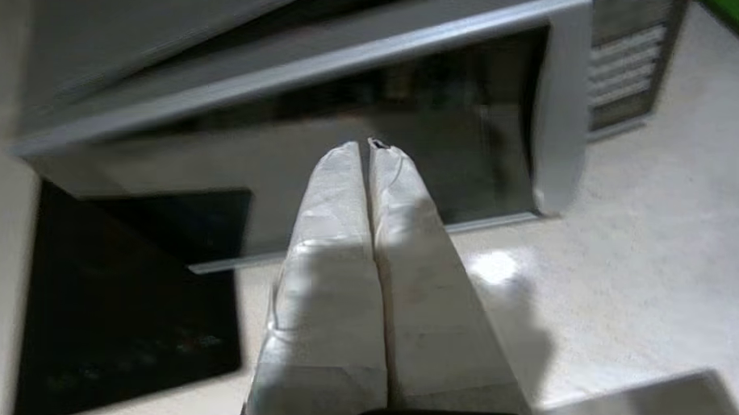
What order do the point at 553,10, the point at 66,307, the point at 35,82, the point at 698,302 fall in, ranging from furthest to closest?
the point at 66,307, the point at 698,302, the point at 35,82, the point at 553,10

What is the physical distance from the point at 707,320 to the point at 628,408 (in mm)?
94

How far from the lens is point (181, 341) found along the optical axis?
1.768ft

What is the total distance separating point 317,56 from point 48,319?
1.767 ft

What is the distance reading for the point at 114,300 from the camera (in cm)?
58.5

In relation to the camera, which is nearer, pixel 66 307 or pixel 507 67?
pixel 507 67

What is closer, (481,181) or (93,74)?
(93,74)

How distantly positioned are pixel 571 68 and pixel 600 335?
0.829 ft

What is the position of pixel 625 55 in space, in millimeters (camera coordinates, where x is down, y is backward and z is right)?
(-119, -417, 196)

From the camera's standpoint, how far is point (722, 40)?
1.747 ft

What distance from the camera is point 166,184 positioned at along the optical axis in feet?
1.229

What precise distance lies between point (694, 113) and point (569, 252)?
7.07 inches

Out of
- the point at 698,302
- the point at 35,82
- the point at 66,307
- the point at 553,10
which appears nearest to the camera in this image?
the point at 553,10

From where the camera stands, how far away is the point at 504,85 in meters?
0.305

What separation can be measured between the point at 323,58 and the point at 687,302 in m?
0.364

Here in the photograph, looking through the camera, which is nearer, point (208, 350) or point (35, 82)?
point (35, 82)

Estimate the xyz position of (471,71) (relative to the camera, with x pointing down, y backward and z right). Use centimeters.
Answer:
(-7.6, -29.2, 5.5)

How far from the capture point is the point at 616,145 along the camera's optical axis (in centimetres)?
51.7

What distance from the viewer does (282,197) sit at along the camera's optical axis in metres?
0.408

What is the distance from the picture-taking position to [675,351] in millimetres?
433

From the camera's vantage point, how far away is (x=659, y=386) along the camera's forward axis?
426mm

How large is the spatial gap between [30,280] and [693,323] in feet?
2.396

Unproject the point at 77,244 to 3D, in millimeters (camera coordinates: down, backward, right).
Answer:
(49, -641, -386)
